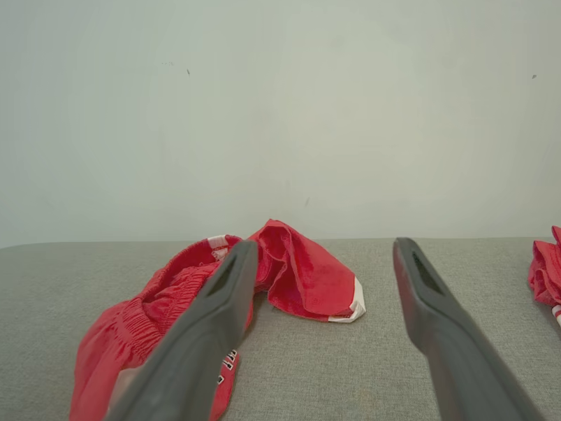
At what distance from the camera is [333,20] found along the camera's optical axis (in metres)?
0.522

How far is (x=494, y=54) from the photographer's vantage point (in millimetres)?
470

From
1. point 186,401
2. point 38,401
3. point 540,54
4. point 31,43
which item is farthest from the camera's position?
point 31,43

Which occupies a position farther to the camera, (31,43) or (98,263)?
(31,43)

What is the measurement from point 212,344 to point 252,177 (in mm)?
585

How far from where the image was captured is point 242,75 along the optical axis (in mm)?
595

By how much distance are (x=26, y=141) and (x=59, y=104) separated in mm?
126

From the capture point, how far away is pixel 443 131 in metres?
0.529

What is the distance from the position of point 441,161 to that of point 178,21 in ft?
1.617

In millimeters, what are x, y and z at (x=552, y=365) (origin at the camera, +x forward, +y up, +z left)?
(220, -114, -197)

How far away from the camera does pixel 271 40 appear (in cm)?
56.0

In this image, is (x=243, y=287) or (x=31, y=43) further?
(x=31, y=43)

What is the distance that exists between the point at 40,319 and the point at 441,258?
0.424 metres

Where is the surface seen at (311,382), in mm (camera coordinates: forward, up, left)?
(244, -123, -22)

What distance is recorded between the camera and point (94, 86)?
0.681m

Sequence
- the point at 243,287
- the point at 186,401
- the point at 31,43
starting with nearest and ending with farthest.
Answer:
the point at 186,401 < the point at 243,287 < the point at 31,43

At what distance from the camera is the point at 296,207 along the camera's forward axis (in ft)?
2.140

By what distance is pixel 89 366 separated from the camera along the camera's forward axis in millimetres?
241

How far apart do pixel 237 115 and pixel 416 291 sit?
580mm

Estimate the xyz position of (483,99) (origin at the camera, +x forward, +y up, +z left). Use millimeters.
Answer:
(496, 174, -316)

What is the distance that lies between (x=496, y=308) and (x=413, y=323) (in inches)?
10.36

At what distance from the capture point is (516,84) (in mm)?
474

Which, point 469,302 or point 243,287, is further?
point 469,302
